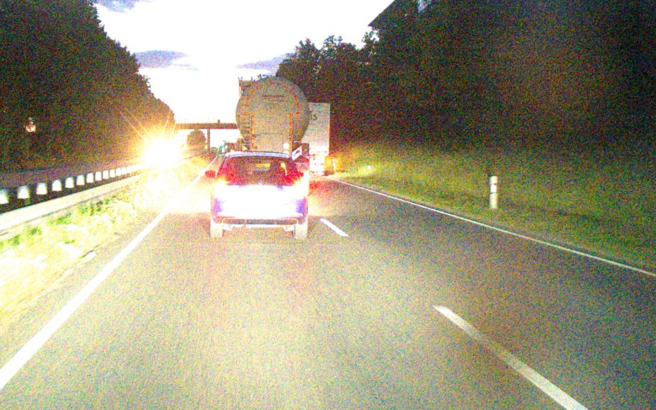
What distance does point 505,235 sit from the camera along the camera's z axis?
18153mm

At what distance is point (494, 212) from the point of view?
2284 centimetres

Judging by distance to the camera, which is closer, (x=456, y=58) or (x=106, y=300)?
(x=106, y=300)

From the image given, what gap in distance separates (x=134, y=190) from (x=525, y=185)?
12.5m

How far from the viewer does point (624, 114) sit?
4249cm

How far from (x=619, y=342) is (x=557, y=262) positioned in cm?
566

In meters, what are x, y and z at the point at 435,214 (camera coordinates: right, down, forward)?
(2.61, 0.22, 23.49)

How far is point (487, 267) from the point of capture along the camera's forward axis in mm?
12883

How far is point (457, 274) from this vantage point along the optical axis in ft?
39.4

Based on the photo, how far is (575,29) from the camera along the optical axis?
152ft

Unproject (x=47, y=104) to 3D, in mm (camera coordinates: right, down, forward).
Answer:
(-22888, -7803, 75012)

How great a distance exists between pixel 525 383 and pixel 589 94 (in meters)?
38.8

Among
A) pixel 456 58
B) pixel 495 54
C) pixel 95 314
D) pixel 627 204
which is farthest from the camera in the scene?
pixel 456 58

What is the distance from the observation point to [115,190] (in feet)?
69.0

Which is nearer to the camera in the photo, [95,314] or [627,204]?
[95,314]

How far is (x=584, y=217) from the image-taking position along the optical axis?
69.9ft

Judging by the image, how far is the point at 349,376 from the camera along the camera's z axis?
6452 mm

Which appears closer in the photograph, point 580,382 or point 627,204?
point 580,382

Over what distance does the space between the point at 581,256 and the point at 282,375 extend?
915cm

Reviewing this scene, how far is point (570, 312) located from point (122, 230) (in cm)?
967

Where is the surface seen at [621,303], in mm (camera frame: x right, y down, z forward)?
(3020, 960, 10097)

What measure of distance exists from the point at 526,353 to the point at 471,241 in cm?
938

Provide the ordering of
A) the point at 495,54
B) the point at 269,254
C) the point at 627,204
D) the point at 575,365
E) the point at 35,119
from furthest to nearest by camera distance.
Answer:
the point at 35,119 → the point at 495,54 → the point at 627,204 → the point at 269,254 → the point at 575,365
